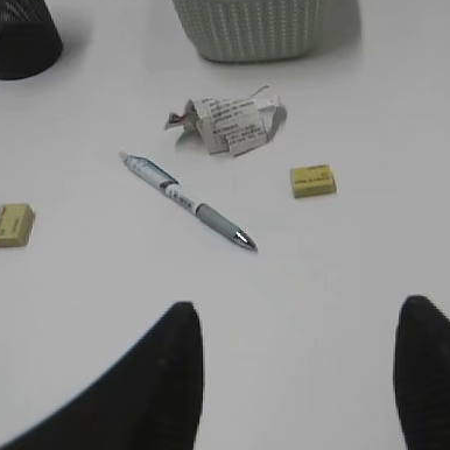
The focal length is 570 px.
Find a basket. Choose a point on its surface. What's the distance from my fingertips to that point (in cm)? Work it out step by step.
Where the fingertips would meet: at (300, 343), depth ≈ 12.1 cm
Basket: at (243, 12), depth ≈ 48.2 cm
Ahead = object depth - fingertip depth = 48.2 - 12.1 = 36.1 cm
Right of the fingertips ≈ -5.2 cm
Down from the fingertips ≈ -20.3 cm
Distance = √(ahead² + right² + down²) = √(36.1² + (-5.2)² + (-20.3)²) = 41.7 cm
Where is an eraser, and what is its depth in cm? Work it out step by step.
Pixel: (310, 181)
Edge pixels: (291, 183), (334, 178)
Apparent span = √((334 - 291)² + (183 - 178)²) = 43 px
True span ≈ 3.3 cm
Distance from the camera = focal length · true span / apparent span = 570 · 3.3 / 43 = 43.7 cm
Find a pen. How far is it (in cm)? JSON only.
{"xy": [157, 177], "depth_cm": 44.8}
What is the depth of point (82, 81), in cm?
53.0
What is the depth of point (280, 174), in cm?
45.7
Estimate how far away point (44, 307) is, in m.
0.392
